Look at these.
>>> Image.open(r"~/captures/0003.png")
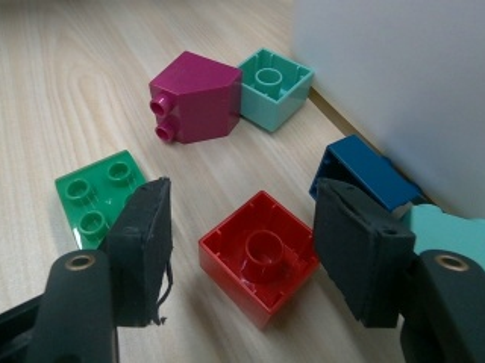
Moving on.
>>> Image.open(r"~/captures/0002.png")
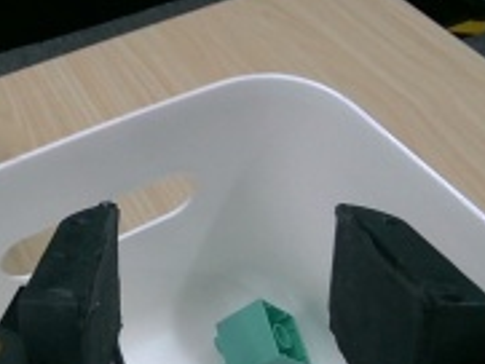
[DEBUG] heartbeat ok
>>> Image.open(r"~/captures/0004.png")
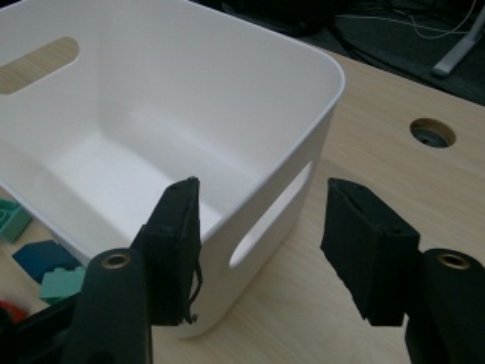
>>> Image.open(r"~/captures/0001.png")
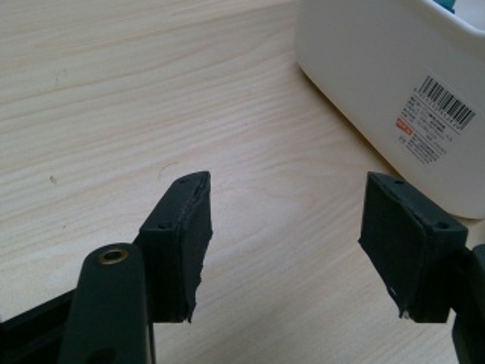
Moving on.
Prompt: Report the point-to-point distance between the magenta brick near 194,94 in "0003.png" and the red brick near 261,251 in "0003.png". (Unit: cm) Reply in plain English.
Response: I'd say 7.2 centimeters.

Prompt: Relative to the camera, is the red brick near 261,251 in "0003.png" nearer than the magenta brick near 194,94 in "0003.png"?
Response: yes

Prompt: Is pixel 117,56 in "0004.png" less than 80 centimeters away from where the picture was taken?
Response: yes

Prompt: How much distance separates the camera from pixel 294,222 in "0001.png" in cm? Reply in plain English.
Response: It's roughly 16.2 centimeters from the lens.

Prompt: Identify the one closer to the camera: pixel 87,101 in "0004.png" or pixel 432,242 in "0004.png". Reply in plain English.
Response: Closer: pixel 432,242 in "0004.png"

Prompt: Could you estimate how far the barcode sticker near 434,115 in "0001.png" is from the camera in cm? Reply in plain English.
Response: About 13.3 centimeters.

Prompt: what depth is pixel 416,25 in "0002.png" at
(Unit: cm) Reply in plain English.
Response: Estimated at 50.2 centimeters.

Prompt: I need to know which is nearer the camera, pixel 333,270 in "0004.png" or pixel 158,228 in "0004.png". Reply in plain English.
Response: Pixel 158,228 in "0004.png" is closer to the camera.

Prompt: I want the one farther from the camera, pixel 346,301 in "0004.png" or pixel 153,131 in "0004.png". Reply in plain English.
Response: Pixel 153,131 in "0004.png", it's more distant.

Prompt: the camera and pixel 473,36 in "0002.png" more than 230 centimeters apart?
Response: no

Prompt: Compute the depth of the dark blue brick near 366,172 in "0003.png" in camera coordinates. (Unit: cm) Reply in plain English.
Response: It's 11.8 centimeters away.

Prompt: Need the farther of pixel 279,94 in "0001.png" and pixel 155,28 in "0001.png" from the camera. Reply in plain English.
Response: Farther: pixel 155,28 in "0001.png"

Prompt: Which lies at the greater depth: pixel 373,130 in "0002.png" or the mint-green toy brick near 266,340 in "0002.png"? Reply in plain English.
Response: The mint-green toy brick near 266,340 in "0002.png" is further away.

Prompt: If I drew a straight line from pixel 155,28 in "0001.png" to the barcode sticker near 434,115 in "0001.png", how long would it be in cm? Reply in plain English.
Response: Roughly 20.6 centimeters.

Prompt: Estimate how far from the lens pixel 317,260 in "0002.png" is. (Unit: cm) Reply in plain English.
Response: Estimated at 26.5 centimeters.

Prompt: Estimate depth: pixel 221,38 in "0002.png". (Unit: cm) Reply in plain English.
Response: 47.8 centimeters or so.

